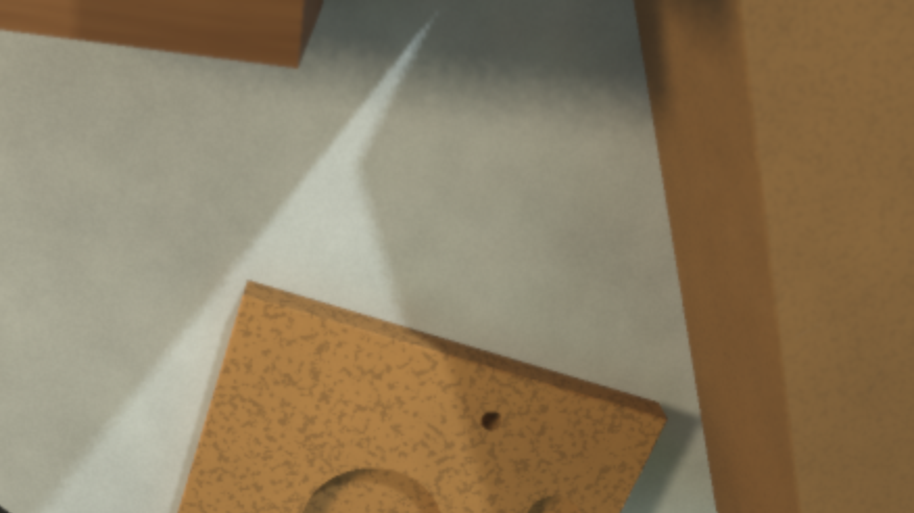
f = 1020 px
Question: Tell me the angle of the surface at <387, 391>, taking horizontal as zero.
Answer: About 0°.

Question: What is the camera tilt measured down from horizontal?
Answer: About 69°.

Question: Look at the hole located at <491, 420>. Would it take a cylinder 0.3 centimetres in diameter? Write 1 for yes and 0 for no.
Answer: 1

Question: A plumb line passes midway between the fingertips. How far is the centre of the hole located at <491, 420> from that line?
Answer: About 5.9 centimetres.

